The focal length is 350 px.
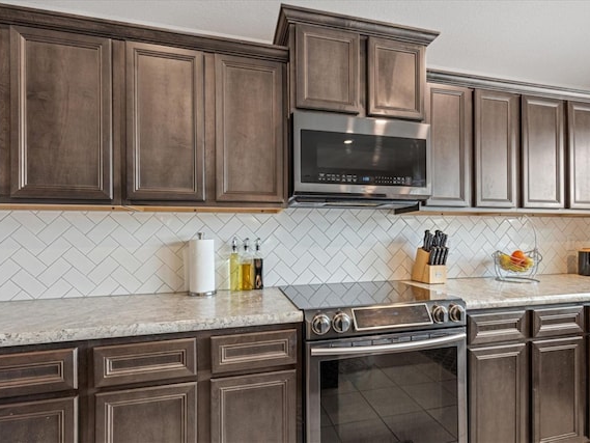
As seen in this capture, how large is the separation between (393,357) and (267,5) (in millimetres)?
2160

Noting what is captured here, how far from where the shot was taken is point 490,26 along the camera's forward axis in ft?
7.95

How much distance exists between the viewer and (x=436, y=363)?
173cm

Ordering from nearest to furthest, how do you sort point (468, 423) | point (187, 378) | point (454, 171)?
point (187, 378) → point (468, 423) → point (454, 171)

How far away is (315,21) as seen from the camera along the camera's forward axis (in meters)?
1.89

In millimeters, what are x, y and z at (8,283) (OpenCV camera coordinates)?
(-1485, 324, 1906)

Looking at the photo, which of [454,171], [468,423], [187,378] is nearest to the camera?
[187,378]

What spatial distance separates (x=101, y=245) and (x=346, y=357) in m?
1.47

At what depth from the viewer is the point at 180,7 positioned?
216cm

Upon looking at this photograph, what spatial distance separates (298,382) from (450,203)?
142 cm

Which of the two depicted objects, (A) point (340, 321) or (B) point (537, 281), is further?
(B) point (537, 281)

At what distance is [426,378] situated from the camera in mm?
1726

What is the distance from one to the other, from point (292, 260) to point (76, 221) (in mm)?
1254

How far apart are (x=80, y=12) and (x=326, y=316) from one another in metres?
2.21

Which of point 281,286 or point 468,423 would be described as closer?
point 468,423

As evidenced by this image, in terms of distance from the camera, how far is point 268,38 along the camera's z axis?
237 centimetres

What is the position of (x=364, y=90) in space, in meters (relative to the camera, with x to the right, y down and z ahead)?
(0.39, -0.73, 1.97)

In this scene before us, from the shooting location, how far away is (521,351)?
1860 mm

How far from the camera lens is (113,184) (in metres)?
1.75

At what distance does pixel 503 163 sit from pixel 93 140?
2415mm

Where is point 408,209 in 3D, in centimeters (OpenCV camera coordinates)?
(75, -8, 231)

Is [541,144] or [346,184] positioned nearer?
[346,184]

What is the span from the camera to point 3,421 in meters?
1.32
